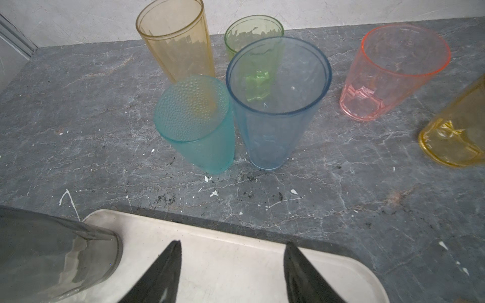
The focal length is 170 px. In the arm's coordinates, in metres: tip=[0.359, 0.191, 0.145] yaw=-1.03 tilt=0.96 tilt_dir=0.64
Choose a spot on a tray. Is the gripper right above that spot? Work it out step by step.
Tray: pixel (231, 265)
Going straight down, the gripper lands at: (245, 247)
Error right in the image ≈ -0.017 m
Error up in the image ≈ -0.018 m
Image right, in the arm's axes = (cos(yaw), sin(yaw)) = (cos(-1.03), sin(-1.03)) = (0.515, -0.857)
Image up, in the arm's axes = (-sin(yaw), cos(yaw)) = (0.857, 0.515)
Move = error right × image right + error up × image up = -0.017 × (0.515, -0.857) + (-0.018) × (0.857, 0.515) = (-0.024, 0.005) m
Goal = tip + move = (0.359, 0.191) + (-0.024, 0.005) = (0.335, 0.196) m
Length of the move = √((-0.024)² + 0.005²) = 0.025 m
Lined up (within 0.02 m)? 0.025 ≥ 0.02, so no
